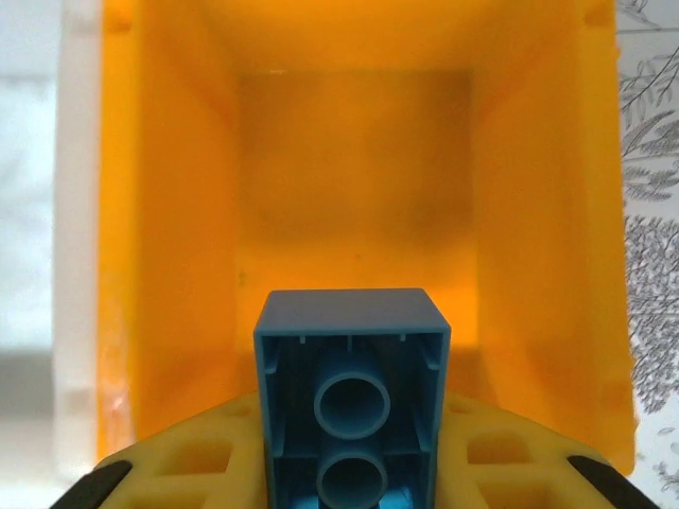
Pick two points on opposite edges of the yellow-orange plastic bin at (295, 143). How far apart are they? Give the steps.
Real span ~ 12.1 cm
Edges: (100, 234), (622, 234)
Span in the image = 622 - 100 = 522 px
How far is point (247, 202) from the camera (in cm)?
17.1
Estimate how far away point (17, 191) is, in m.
0.174
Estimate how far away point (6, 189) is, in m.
0.174
